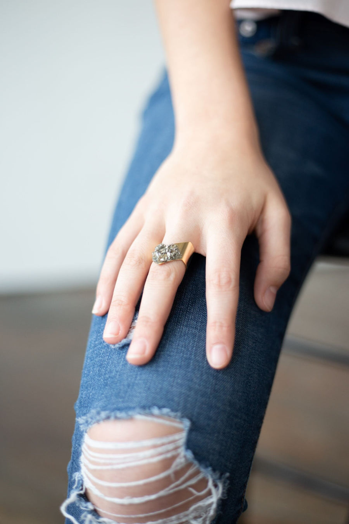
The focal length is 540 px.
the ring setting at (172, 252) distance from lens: 30cm
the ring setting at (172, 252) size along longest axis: 2cm
